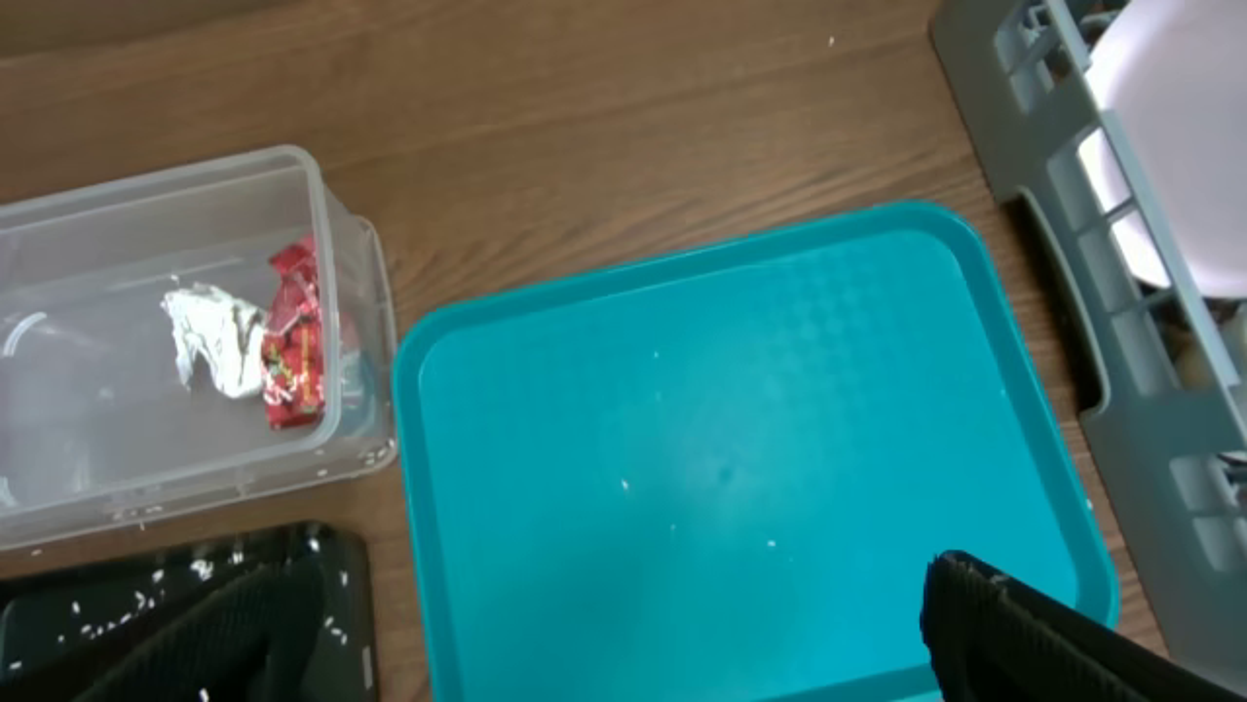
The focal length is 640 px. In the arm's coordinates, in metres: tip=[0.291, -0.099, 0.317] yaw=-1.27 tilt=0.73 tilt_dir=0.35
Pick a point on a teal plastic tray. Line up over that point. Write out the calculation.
Teal plastic tray: at (729, 422)
Spot straight below the gripper: (647, 539)
Error right in the image ≈ 0.055 m
Error up in the image ≈ 0.075 m
Image right, in the arm's axes = (cos(yaw), sin(yaw)) = (cos(-1.27), sin(-1.27)) = (0.296, -0.955)
Image up, in the arm's axes = (-sin(yaw), cos(yaw)) = (0.955, 0.296)
Move = error right × image right + error up × image up = 0.055 × (0.296, -0.955) + 0.075 × (0.955, 0.296) = (0.088, -0.030) m
Goal = tip + move = (0.291, -0.099) + (0.088, -0.030) = (0.379, -0.129) m
Length of the move = √(0.088² + (-0.030)²) = 0.093 m
Lined up before moving (within 0.02 m)? 0.093 ≥ 0.02, so no
